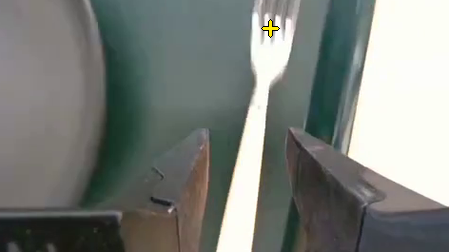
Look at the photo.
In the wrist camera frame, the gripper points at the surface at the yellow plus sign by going up.
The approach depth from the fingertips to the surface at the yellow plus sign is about 72 mm.
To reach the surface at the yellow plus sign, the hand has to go right.
